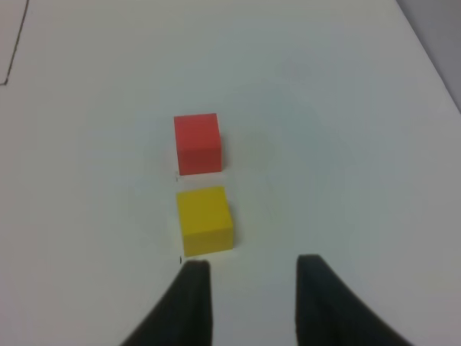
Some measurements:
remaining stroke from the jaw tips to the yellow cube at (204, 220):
22.4 cm
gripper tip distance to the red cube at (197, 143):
30.1 cm
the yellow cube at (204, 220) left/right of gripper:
left
